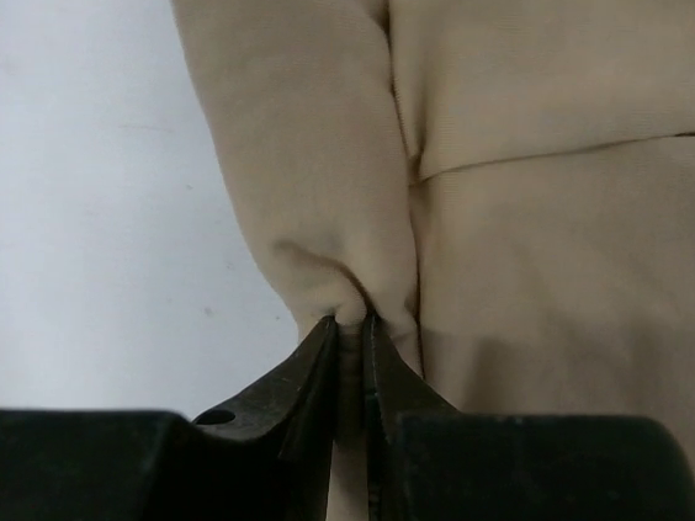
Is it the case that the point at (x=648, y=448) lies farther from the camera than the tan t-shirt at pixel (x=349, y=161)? no
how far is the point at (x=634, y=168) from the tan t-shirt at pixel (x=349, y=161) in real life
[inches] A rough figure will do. Somewhere around 3 inches.
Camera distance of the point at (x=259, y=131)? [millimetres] I'd say 133 millimetres.
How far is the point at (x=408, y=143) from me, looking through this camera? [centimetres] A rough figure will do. Maybe 14 centimetres.
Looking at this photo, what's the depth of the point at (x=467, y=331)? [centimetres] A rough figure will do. Estimated at 14 centimetres.
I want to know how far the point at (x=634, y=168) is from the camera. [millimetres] Depth: 111 millimetres.
